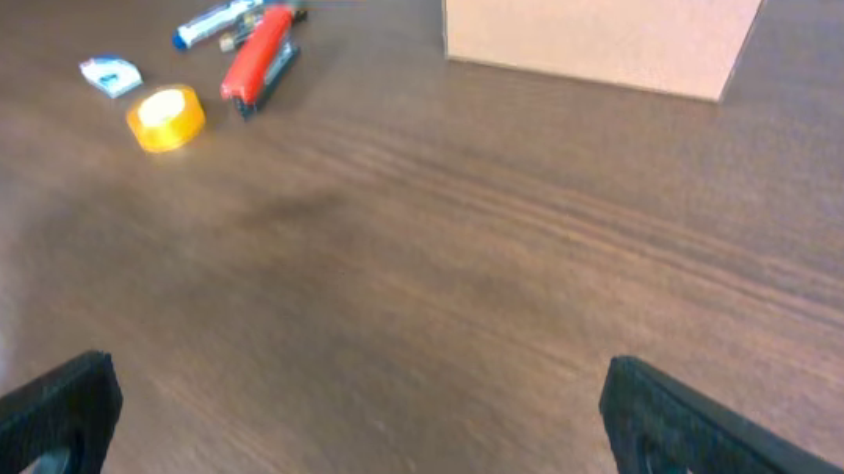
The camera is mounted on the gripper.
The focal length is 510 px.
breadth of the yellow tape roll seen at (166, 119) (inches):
2.1
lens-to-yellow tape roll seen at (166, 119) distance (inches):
15.0
